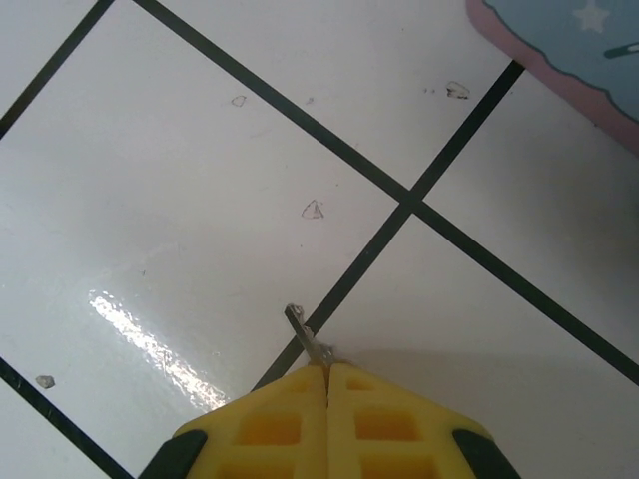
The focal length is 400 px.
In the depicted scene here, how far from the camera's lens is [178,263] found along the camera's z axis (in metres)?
0.101

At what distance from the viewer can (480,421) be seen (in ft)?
0.310

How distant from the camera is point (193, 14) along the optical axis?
4.16 inches

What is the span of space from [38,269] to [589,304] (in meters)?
0.141

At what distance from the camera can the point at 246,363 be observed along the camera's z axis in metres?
0.099

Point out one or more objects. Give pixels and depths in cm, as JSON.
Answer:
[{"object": "pale blue cartoon tin", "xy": [579, 51], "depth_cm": 8.4}, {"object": "white tiled worktop", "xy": [180, 200], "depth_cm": 10.2}]

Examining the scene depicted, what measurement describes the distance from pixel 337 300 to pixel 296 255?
0.015 meters

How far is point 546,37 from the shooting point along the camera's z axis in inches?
3.44

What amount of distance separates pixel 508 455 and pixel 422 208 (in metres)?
0.063

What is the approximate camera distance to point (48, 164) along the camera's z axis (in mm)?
105

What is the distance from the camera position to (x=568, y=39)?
84mm

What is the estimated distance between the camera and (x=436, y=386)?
96mm

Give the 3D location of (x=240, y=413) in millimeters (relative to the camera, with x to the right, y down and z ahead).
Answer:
(-14, 30, 70)

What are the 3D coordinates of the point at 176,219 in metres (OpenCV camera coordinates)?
(-0.037, -0.006, 0.102)

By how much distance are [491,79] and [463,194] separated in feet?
0.101
